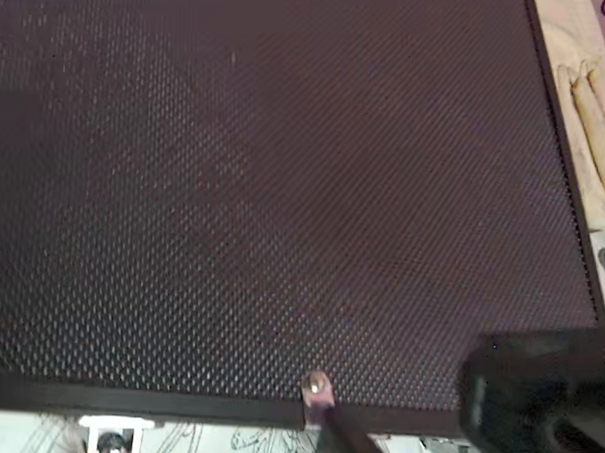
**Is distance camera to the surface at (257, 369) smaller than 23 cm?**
yes

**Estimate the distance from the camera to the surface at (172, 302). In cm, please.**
~17.2 cm

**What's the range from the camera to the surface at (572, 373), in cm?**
~14.0 cm

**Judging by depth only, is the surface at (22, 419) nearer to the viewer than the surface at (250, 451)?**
yes

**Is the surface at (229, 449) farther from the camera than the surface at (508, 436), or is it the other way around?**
the surface at (229, 449)

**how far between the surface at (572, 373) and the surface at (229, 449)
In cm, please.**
~14.2 cm

